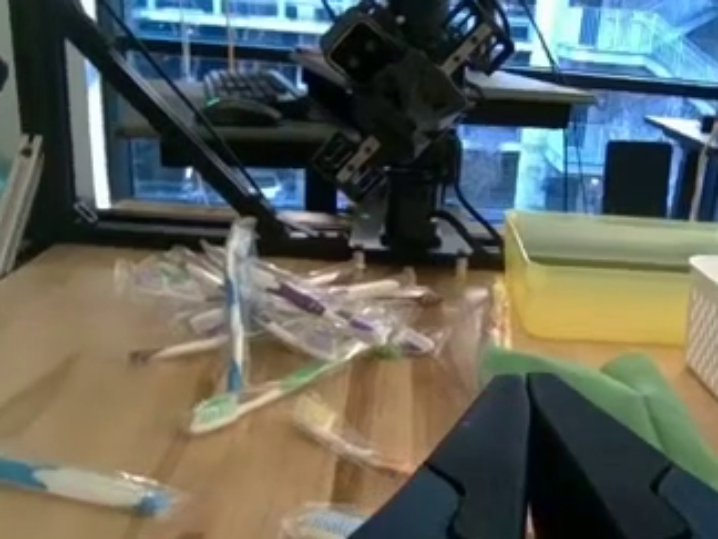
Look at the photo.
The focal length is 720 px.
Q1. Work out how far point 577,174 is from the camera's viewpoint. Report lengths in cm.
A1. 352.6 cm

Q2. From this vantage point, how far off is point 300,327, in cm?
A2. 53.3 cm

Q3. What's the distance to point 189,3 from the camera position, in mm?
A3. 3658 mm

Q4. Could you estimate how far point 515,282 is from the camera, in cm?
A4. 64.8 cm

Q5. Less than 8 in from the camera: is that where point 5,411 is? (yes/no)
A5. No

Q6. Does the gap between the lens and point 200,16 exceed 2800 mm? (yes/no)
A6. Yes

